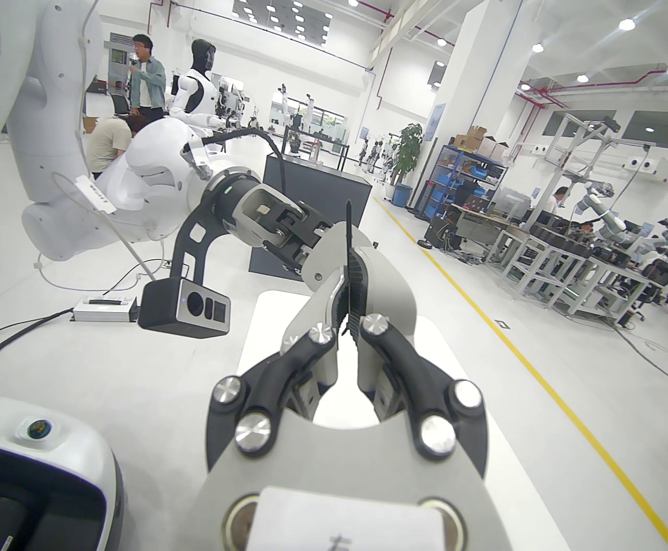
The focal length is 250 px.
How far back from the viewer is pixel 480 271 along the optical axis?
3.73 meters

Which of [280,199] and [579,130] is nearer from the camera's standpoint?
[280,199]

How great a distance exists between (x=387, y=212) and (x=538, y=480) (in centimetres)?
453.3

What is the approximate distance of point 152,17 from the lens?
433.4cm

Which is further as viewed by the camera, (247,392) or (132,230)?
(132,230)

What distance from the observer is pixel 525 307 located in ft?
9.82

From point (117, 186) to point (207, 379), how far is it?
1.14m

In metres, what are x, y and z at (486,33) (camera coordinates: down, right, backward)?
(-3.465, 2.114, -3.581)

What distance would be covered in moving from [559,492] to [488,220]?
3.59 m

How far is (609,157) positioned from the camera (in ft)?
11.85

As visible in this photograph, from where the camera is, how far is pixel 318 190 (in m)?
1.74

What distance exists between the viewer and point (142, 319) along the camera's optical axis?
0.16 metres

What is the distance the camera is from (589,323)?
306.5 centimetres

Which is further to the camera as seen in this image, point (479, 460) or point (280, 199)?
point (280, 199)

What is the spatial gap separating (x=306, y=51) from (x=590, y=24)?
5165mm

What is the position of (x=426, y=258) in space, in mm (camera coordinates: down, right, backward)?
(-54, 1165, -3595)

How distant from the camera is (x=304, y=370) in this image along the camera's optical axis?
7.8cm
